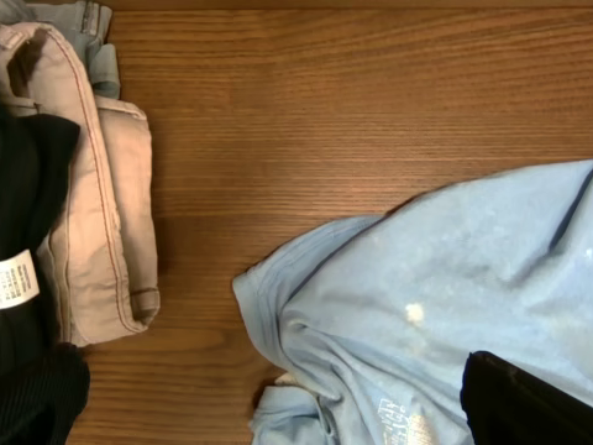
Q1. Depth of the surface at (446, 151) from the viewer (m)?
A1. 0.312 metres

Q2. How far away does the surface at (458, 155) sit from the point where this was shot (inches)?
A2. 12.3 inches

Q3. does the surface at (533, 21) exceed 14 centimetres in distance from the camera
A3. Yes

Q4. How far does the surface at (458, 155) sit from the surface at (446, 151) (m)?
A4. 0.010 metres

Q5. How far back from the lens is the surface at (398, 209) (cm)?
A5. 30.9 centimetres

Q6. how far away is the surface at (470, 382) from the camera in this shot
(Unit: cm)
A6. 9.5 centimetres

